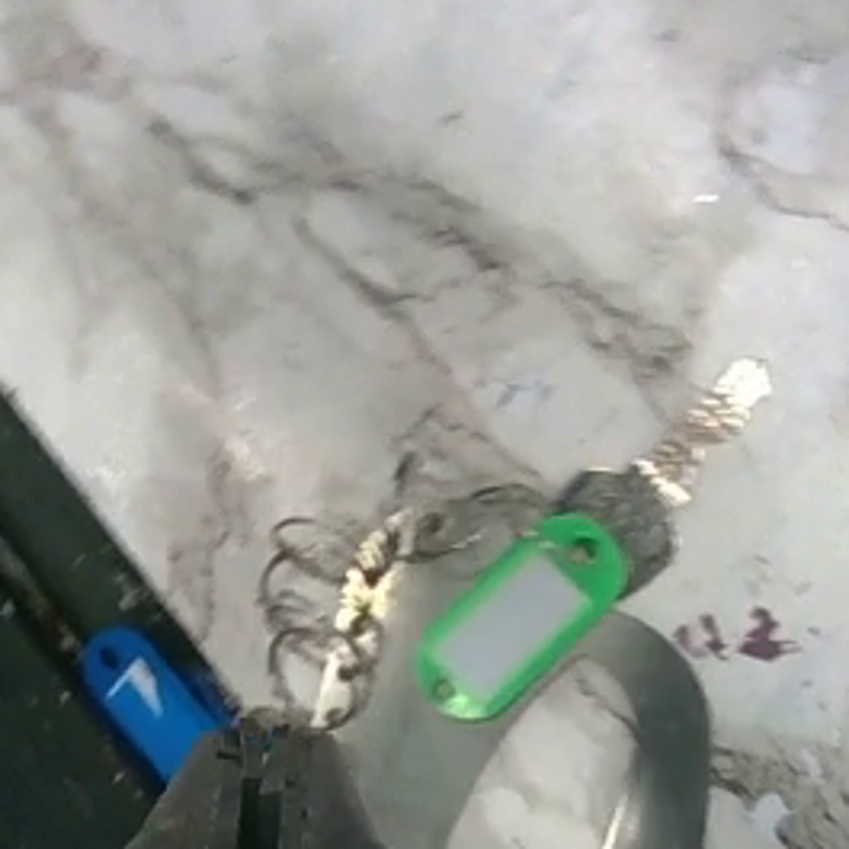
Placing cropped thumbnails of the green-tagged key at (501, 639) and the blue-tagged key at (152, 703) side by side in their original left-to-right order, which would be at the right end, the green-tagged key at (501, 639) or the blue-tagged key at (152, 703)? the green-tagged key
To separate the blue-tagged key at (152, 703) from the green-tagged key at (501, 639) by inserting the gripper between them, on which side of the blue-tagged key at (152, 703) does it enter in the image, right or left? right
